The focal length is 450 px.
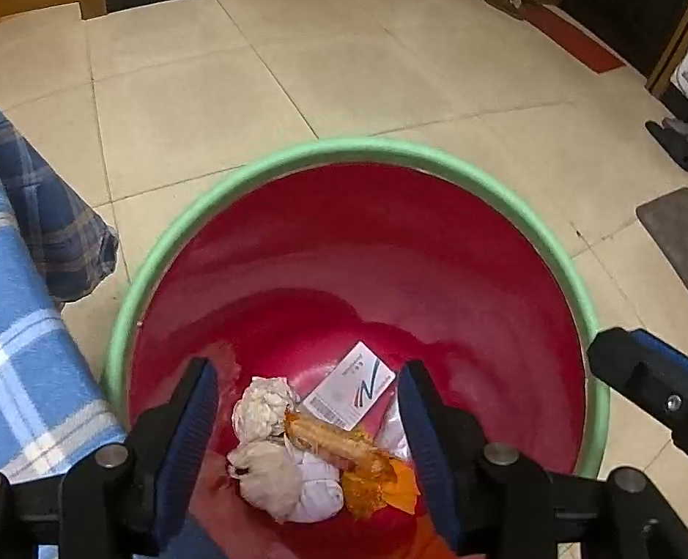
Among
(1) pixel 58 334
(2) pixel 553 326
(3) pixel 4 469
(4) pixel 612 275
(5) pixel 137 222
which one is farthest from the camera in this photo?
(4) pixel 612 275

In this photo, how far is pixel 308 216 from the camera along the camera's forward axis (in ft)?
0.906

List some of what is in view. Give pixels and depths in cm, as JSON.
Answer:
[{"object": "red basin", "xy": [501, 237], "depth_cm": 24.9}, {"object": "small white card", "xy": [350, 390], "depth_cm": 39.9}, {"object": "orange snack packet", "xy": [350, 454], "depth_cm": 34.0}, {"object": "crumpled tissue wads", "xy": [278, 476], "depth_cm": 34.6}]

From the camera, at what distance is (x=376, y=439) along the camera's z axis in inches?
15.23

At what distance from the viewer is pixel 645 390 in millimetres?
116

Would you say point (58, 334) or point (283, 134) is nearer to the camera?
point (58, 334)

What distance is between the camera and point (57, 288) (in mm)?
424

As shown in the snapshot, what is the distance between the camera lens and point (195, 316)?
0.271 meters

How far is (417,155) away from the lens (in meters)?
0.241

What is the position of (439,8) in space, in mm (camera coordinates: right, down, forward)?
(431, -1148, 1650)

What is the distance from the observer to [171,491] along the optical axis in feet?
0.243

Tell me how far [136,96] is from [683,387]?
126.3cm

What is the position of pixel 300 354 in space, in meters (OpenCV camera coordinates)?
(-0.040, 0.069, 0.412)

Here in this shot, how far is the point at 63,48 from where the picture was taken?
1134 millimetres

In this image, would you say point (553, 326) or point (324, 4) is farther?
point (324, 4)

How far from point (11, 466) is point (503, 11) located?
92.35 inches

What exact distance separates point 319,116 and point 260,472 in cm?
95.4

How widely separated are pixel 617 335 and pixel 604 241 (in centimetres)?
107.9
